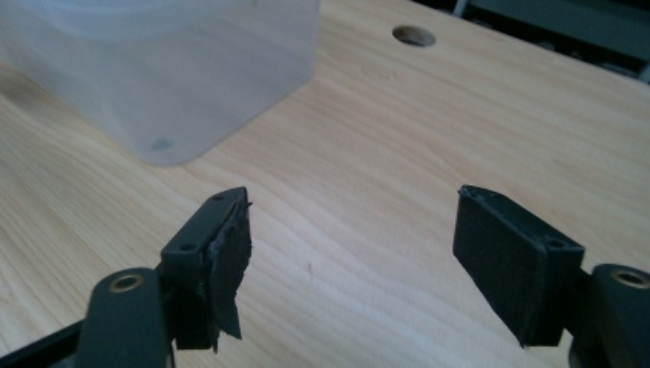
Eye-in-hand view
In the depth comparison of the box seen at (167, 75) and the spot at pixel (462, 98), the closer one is the box seen at (167, 75).
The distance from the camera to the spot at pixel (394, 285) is 0.184 meters.
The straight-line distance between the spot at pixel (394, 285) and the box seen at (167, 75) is 0.172 meters.
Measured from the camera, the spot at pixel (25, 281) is 0.168 meters away.
